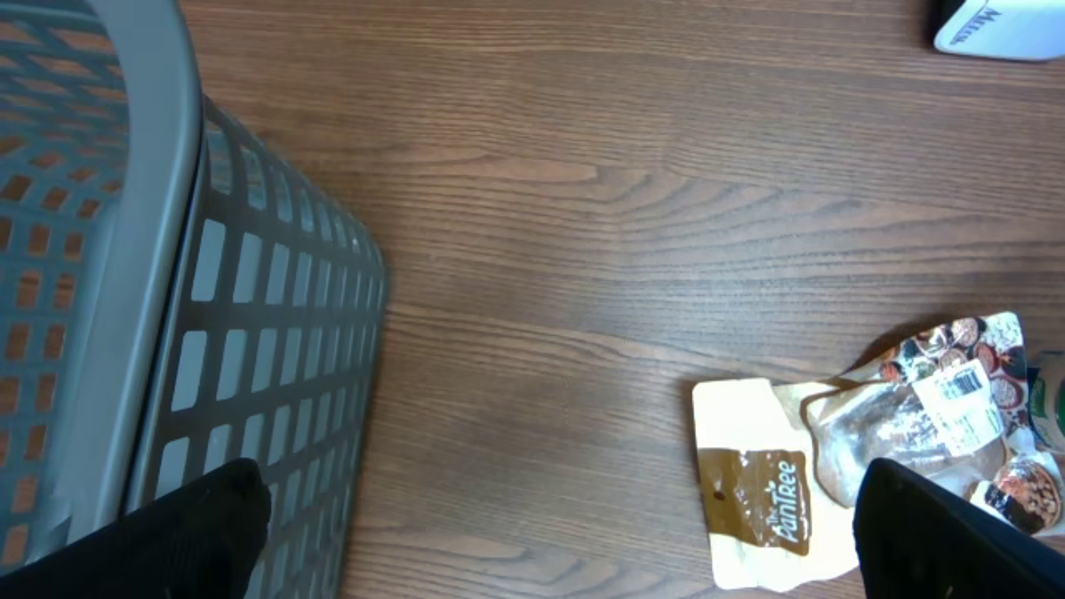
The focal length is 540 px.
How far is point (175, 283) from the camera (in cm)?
14.7
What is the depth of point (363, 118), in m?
0.424
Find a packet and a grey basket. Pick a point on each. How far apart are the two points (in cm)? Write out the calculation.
Packet: pixel (926, 408), depth ≈ 33.3 cm
Grey basket: pixel (193, 283), depth ≈ 16.6 cm
Offset in the image plane ≈ 35.7 cm
Depth offset = 33.3 - 16.6 = 16.7 cm
Distance = √(offset in the image plane² + depth offset²) = √(35.7² + 16.7²) = 39.4 cm
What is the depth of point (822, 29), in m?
0.389
